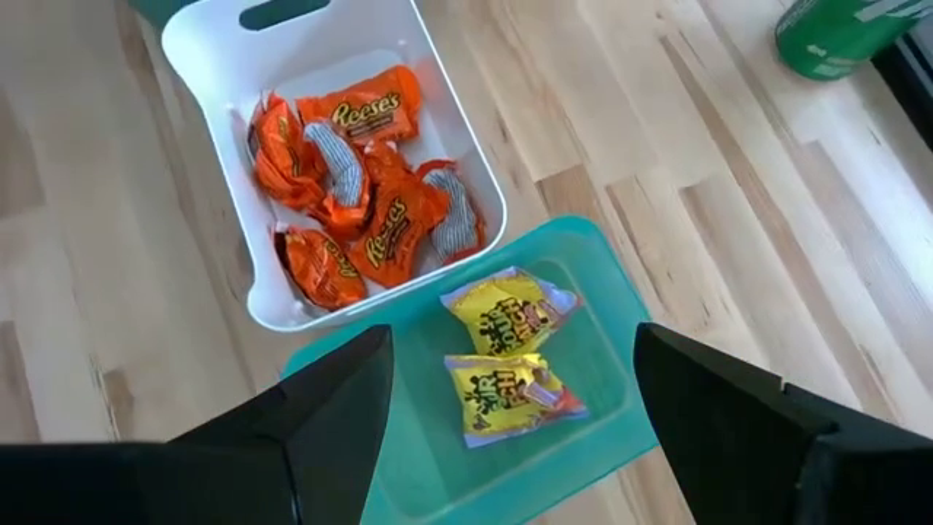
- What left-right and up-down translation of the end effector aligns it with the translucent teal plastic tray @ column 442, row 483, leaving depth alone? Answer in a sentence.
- In the plane normal to the approach direction, the tool must move to align with the translucent teal plastic tray @ column 442, row 483 by 3.2 cm to the left and 17.3 cm down.
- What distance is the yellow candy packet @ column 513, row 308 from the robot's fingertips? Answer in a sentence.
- From the fingertips, the distance to the yellow candy packet @ column 513, row 308 comes to 16.7 cm.
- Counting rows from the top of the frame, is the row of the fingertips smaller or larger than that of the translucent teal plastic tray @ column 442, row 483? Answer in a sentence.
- The row number is smaller for the fingertips.
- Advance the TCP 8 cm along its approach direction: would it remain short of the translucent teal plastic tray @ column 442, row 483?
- yep
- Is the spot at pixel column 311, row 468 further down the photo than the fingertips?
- Yep.
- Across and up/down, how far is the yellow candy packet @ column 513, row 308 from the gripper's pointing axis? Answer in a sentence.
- The in-plane displacement from the gripper axis to the yellow candy packet @ column 513, row 308 amounts to 1.1 cm to the right and 6.6 cm down.
